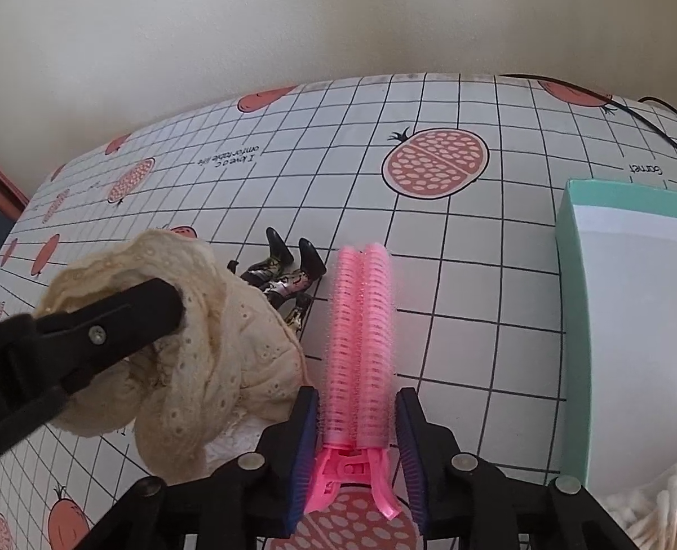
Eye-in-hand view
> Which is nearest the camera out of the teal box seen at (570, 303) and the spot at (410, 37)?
teal box seen at (570, 303)
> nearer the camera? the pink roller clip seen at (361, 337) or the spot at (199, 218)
pink roller clip seen at (361, 337)
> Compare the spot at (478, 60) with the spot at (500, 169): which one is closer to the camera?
spot at (500, 169)
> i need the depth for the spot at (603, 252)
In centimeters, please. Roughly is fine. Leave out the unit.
13
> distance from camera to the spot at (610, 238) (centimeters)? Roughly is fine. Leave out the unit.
13
